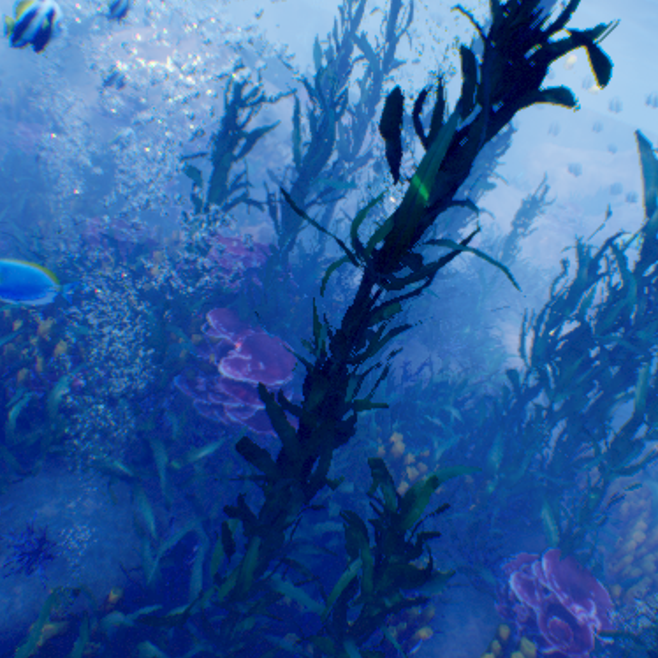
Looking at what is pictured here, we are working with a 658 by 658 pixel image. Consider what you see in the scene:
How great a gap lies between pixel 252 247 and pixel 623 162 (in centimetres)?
2621

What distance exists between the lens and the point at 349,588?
4.63m

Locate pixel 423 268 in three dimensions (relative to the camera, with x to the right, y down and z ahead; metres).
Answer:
(0.53, -0.34, 3.04)

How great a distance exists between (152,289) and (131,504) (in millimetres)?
3235

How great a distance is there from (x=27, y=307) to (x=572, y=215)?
1975cm

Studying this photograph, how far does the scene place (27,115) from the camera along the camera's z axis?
46.0ft

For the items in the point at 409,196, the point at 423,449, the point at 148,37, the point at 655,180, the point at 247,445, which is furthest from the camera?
the point at 148,37

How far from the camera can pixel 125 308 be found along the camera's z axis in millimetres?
7202

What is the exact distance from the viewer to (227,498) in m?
6.80

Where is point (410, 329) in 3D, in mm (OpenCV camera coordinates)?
(1610, -10, 10653)

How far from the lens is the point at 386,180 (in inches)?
352

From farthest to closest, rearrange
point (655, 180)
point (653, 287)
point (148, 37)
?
point (148, 37) > point (653, 287) > point (655, 180)

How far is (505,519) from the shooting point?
7483 mm

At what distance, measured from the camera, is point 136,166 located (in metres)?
14.6

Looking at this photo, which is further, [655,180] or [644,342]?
[644,342]

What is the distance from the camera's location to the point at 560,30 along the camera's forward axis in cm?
226

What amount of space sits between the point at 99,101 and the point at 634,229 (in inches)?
811

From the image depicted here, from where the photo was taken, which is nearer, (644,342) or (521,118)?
(644,342)

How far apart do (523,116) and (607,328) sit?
32875mm

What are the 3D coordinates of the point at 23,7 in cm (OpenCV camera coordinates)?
(-270, -289, 513)

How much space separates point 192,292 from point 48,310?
6.02 feet

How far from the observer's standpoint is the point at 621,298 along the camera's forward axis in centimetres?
632

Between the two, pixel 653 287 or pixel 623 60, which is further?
pixel 623 60
